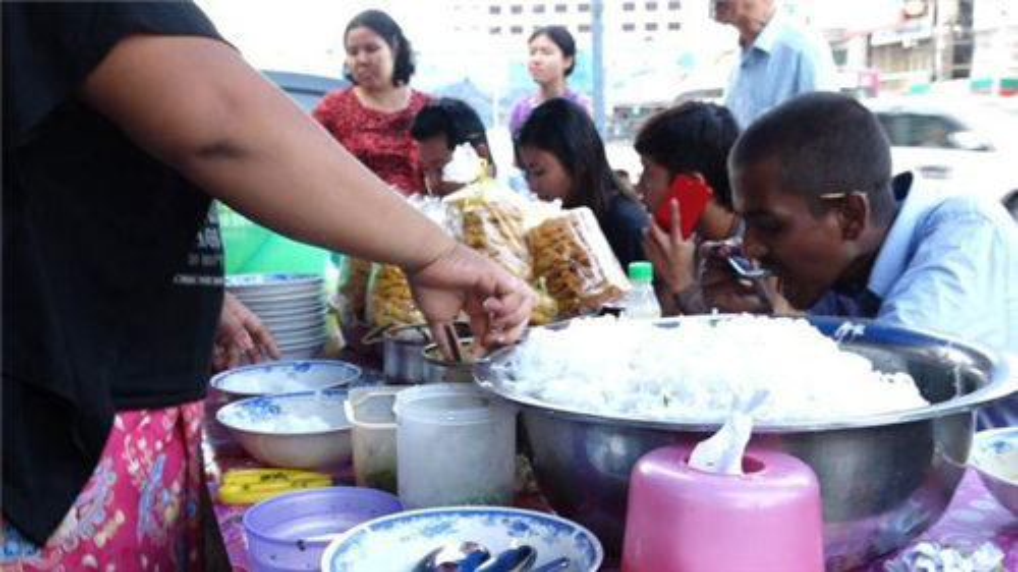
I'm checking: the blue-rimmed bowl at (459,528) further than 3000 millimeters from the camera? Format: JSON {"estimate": false}
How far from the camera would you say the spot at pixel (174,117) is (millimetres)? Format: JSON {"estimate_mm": 1105}
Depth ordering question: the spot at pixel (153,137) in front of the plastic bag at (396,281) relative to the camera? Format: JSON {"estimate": true}
